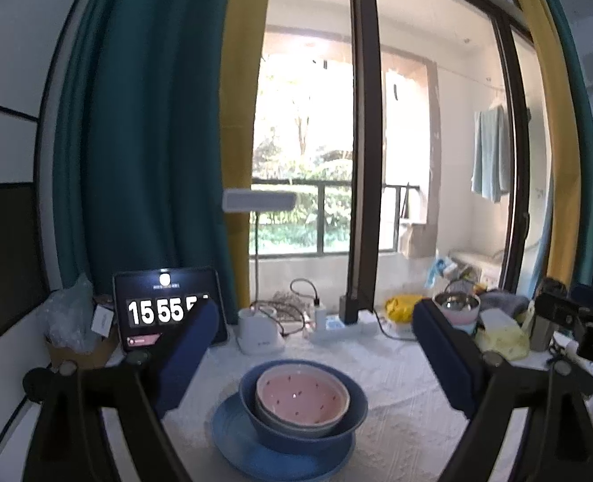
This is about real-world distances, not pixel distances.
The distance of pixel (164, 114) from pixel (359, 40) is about 61.7 cm.
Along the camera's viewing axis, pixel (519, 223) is 93.2 cm out.
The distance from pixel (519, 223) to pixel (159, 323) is 138.3 cm.
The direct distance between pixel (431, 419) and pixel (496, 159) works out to 170.6 cm.
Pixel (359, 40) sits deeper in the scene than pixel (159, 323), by 15.3 cm.
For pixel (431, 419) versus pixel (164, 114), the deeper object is pixel (164, 114).
